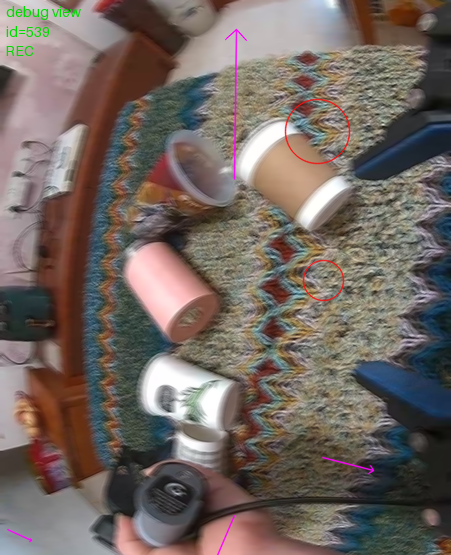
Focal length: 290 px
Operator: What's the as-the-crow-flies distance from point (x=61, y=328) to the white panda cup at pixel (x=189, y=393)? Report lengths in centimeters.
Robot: 110.2 cm
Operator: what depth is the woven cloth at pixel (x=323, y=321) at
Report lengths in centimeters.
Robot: 24.4 cm
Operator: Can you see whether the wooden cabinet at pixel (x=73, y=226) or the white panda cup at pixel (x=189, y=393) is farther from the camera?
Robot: the wooden cabinet
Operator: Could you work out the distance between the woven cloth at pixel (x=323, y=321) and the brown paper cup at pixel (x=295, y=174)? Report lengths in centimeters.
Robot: 12.9 cm
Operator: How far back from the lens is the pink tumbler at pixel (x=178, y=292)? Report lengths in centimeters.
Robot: 26.5 cm
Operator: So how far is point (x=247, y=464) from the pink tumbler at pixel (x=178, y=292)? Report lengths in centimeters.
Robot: 20.7 cm
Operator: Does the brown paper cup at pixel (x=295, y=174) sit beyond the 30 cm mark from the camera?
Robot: nope
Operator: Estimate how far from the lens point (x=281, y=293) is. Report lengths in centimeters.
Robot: 26.5 cm
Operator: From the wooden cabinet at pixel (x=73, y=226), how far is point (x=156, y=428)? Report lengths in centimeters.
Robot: 99.7 cm
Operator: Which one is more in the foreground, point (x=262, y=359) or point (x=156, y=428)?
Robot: point (x=262, y=359)
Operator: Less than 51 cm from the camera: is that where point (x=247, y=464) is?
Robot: yep
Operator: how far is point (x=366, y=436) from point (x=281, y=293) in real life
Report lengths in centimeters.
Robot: 16.3 cm
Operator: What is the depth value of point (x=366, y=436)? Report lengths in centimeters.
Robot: 22.0 cm
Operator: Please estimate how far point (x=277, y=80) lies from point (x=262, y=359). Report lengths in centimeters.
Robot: 31.0 cm
